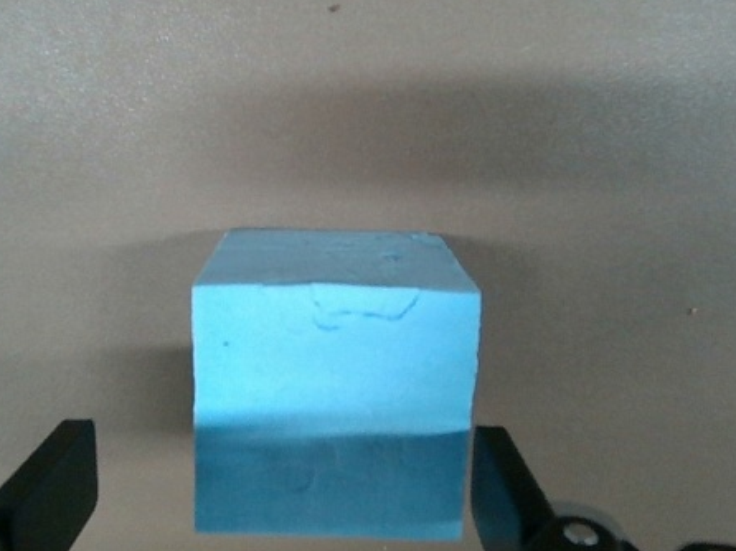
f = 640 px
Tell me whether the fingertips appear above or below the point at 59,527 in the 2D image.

In the 2D image, the fingertips are above the point at 59,527.

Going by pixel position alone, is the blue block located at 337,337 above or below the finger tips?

In the picture, the blue block located at 337,337 is above the finger tips.

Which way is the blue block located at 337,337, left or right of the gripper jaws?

Should be right.

